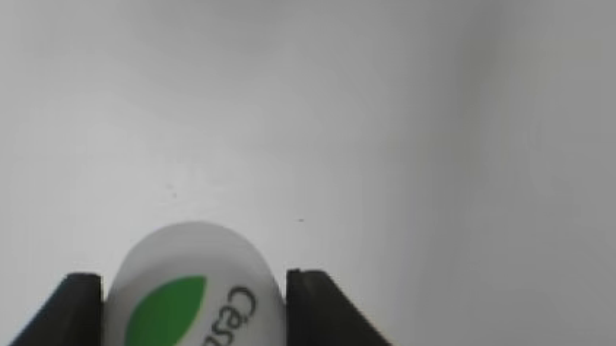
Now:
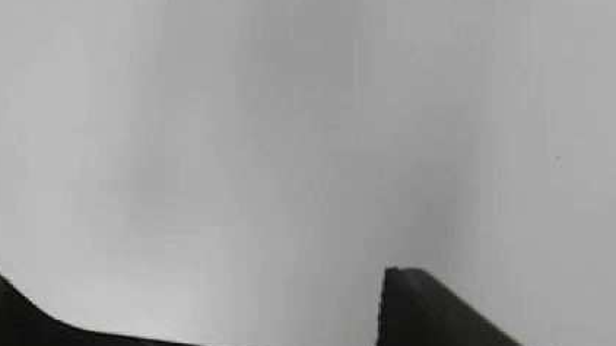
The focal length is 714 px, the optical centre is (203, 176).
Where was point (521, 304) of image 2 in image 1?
out of view
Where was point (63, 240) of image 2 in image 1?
out of view
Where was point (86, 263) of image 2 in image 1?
out of view
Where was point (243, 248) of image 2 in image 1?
out of view
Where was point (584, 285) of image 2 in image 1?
out of view
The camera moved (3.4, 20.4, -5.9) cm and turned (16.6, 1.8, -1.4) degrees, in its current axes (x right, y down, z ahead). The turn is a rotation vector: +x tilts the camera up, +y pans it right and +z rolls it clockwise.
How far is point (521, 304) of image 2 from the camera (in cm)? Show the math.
Same point in image 1: out of view, so can't triangulate
Depth by eye ~ 28.0 cm
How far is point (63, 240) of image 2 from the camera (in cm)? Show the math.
Same point in image 1: out of view, so can't triangulate
Depth by eye ~ 28.0 cm
